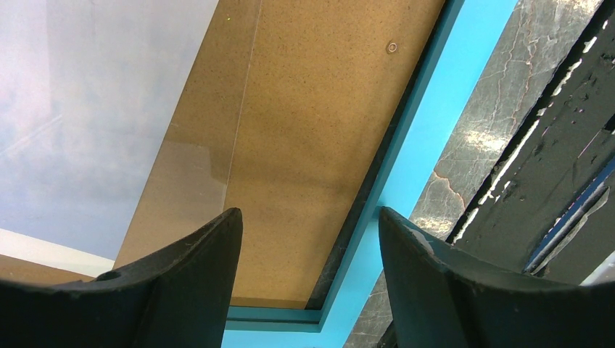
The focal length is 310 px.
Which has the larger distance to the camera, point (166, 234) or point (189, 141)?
point (166, 234)

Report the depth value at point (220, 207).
16.1 centimetres

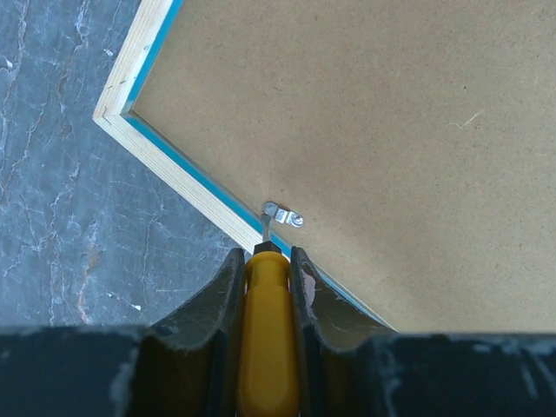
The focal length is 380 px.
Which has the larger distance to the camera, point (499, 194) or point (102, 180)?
point (102, 180)

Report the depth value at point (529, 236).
17.3 centimetres

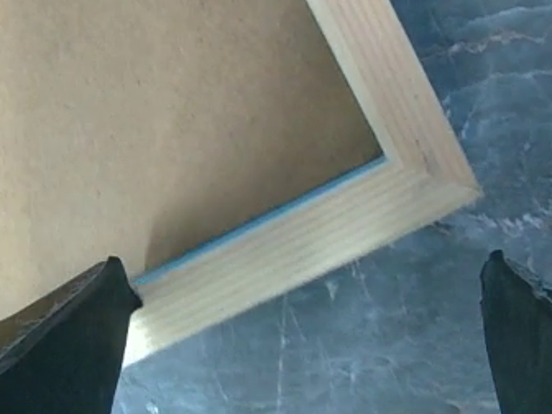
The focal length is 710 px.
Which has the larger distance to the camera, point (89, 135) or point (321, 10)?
point (89, 135)

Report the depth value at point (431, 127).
13.8 centimetres

